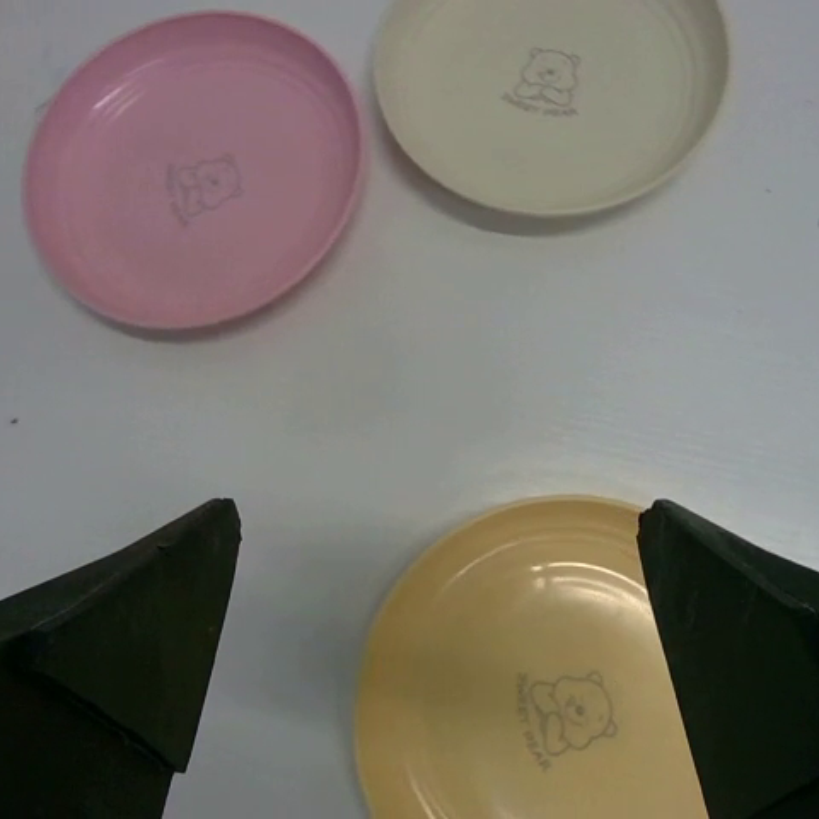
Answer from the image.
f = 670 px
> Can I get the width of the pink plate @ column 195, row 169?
7.8 in
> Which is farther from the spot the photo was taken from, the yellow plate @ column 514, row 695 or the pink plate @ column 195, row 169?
the pink plate
